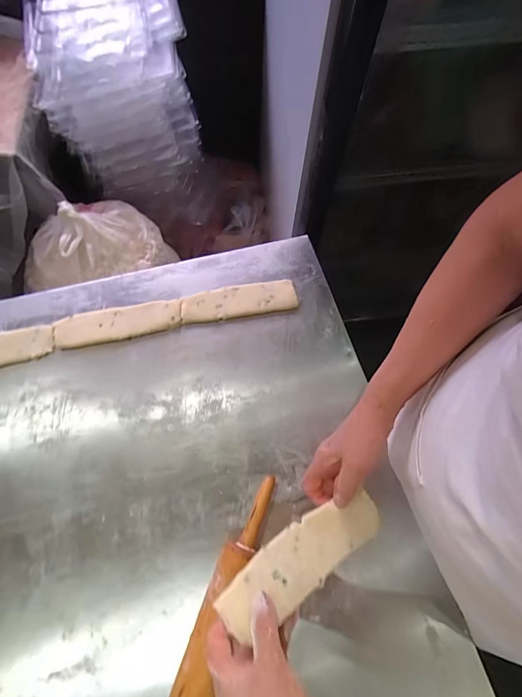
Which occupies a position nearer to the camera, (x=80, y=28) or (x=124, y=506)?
(x=124, y=506)

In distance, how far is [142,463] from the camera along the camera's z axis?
52.7 centimetres

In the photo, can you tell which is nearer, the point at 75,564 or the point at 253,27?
the point at 75,564

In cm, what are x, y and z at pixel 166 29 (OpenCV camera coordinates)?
(-19.2, -64.8, 69.7)

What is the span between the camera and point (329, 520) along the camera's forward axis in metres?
0.42

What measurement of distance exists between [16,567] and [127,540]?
0.14 metres

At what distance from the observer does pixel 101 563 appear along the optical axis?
48.2cm

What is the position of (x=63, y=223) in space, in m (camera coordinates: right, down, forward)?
(-0.416, -0.264, 0.740)

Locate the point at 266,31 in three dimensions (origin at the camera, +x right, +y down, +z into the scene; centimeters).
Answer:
(1.5, -90.5, 98.6)

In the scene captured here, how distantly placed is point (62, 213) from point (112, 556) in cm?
65.2

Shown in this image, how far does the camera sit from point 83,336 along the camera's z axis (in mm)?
575

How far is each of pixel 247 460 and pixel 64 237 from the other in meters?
0.59

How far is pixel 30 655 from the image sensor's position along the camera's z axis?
0.45m

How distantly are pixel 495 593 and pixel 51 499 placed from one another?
527mm

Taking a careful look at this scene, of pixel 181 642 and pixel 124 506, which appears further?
pixel 124 506

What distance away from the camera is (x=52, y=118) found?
74.7cm

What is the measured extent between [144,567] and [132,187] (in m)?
0.85

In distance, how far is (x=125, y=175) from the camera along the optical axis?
0.88m

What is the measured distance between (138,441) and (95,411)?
82mm

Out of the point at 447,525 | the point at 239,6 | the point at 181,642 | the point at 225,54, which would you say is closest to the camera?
the point at 447,525

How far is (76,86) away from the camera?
705 mm

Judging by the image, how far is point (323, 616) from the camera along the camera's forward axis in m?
0.47

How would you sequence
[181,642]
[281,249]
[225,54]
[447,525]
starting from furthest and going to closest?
1. [225,54]
2. [281,249]
3. [181,642]
4. [447,525]
